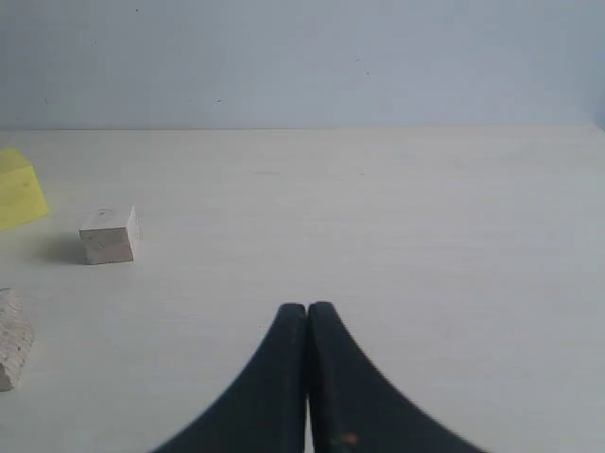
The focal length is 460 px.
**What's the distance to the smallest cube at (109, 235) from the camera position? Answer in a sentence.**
The camera is 419 millimetres from the smallest cube at (109, 235).

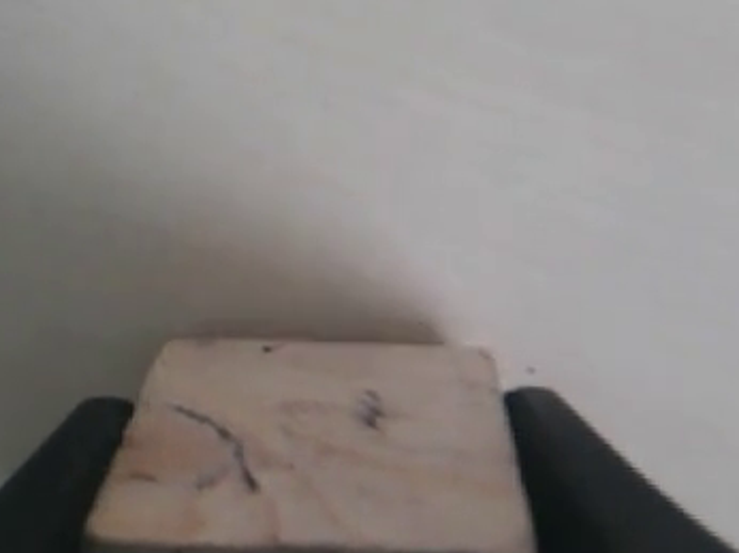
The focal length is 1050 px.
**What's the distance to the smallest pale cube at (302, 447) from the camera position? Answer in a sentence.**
The camera is 103 millimetres from the smallest pale cube at (302, 447).

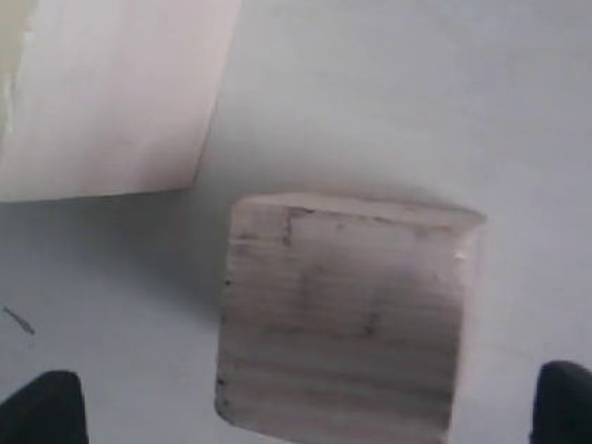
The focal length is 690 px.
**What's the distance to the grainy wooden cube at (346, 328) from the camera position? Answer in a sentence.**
The camera is 142 millimetres from the grainy wooden cube at (346, 328).

